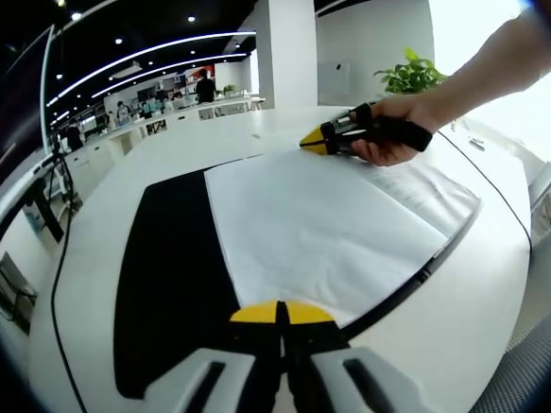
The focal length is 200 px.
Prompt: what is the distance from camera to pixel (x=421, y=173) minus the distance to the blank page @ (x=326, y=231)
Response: ~7.7 centimeters

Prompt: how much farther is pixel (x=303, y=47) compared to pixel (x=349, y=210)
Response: ~200.5 centimeters

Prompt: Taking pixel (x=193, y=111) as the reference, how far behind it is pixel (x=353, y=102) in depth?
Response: ~75.7 centimeters

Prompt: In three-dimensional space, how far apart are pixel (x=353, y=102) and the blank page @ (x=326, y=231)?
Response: ~327.4 centimeters

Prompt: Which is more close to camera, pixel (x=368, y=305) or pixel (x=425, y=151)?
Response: pixel (x=368, y=305)

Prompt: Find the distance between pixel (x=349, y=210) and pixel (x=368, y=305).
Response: ~10.3 centimeters

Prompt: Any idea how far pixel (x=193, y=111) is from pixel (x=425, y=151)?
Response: ~225.3 centimeters

